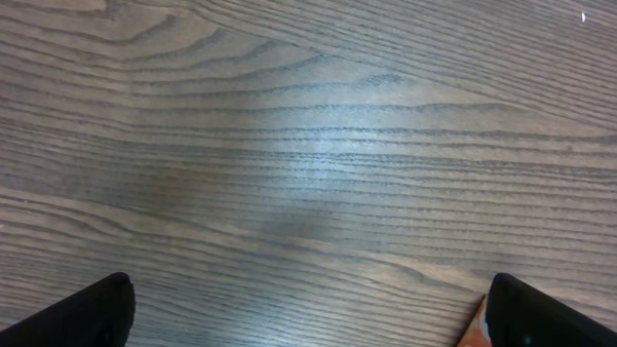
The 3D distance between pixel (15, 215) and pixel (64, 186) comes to 0.032 m.
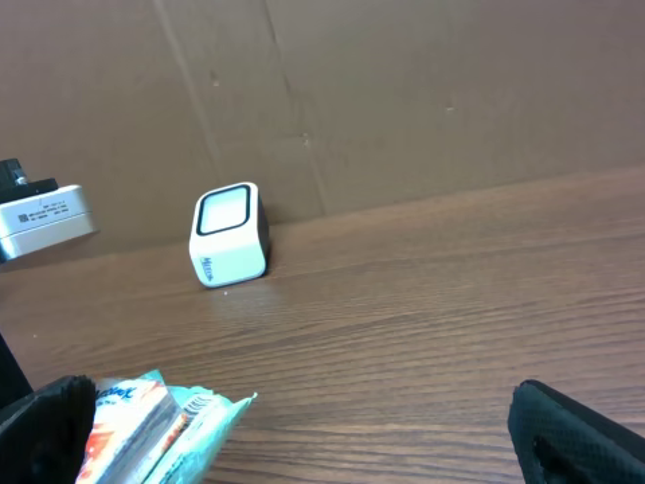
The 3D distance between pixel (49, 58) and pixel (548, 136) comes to 0.696 m.
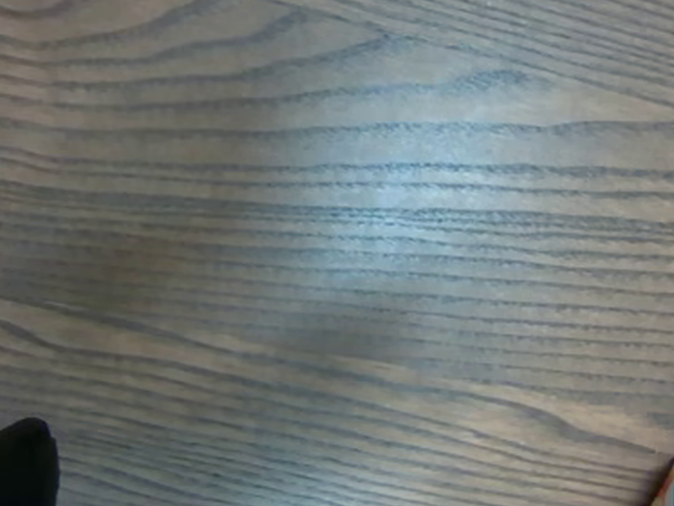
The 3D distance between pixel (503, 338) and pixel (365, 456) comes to 0.069 m.
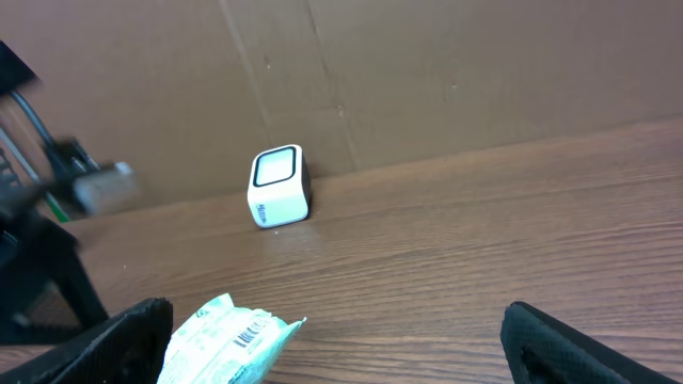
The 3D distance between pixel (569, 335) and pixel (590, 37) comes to 0.561 m.
